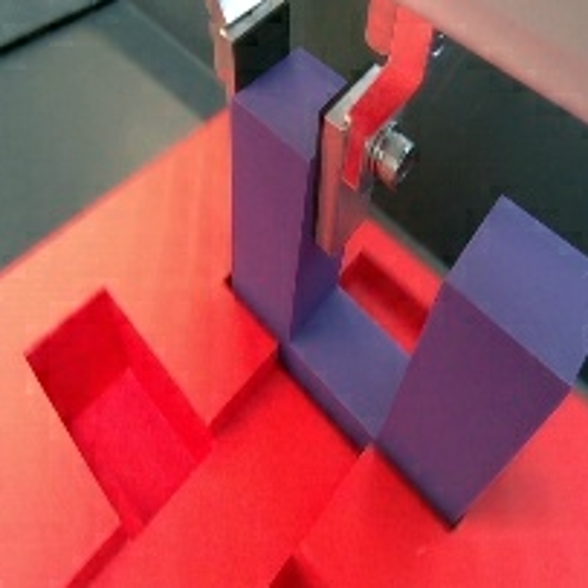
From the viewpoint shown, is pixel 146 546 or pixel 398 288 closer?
pixel 146 546

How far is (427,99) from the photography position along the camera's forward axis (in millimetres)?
244

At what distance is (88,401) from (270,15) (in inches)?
5.60

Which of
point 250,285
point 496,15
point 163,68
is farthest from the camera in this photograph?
point 163,68

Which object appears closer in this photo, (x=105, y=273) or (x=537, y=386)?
(x=537, y=386)

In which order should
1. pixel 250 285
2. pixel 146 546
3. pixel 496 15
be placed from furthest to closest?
1. pixel 250 285
2. pixel 146 546
3. pixel 496 15

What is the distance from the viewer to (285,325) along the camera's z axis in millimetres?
162

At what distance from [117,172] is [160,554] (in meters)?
0.199

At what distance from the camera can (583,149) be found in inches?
8.10

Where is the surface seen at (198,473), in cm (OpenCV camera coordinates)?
(-3.2, 4.5, 15.1)

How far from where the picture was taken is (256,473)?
15.3 cm

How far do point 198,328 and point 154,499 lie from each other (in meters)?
0.057

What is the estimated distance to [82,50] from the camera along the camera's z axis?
13.51 inches

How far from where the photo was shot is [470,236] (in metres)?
0.248

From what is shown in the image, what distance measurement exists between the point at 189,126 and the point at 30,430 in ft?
0.667

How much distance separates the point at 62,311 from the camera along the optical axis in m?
0.166

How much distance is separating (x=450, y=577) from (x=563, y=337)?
0.065 metres

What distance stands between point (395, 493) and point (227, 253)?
0.094 m

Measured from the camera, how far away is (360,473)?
145mm

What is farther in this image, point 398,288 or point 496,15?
point 398,288

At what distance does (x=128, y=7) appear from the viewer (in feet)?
1.244

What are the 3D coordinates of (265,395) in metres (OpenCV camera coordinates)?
(-0.011, 0.028, 0.166)

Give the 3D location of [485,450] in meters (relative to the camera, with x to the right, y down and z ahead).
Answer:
(0.049, 0.030, 0.118)
